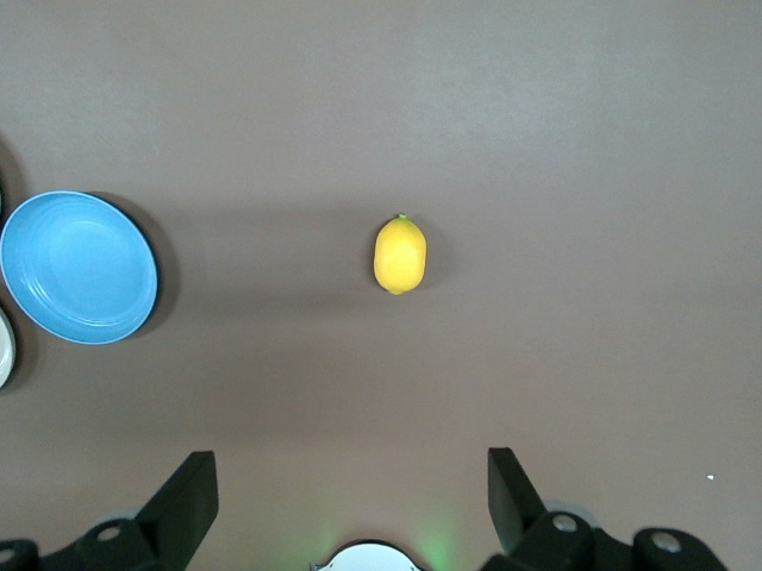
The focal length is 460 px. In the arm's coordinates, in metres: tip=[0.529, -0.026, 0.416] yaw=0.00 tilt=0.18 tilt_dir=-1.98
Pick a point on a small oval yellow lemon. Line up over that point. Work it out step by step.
Small oval yellow lemon: pixel (400, 243)
Where the gripper would land: (394, 250)
Gap right in the image ≈ 0.007 m
Gap up in the image ≈ 0.008 m
Image right, in the arm's axes = (cos(yaw), sin(yaw)) = (cos(0.00), sin(0.00)) = (1.000, 0.000)
Image up, in the arm's axes = (-sin(yaw), cos(yaw)) = (0.000, 1.000)
Move = gap right × image right + gap up × image up = 0.007 × (1.000, 0.000) + 0.008 × (0.000, 1.000) = (0.007, 0.008) m
New position = tip + move = (0.529, -0.026) + (0.007, 0.008) = (0.536, -0.018) m
Distance to move = √(0.007² + 0.008²) = 0.011 m
Lined up to begin with (within 0.02 m)? 0.011 < 0.02, so yes
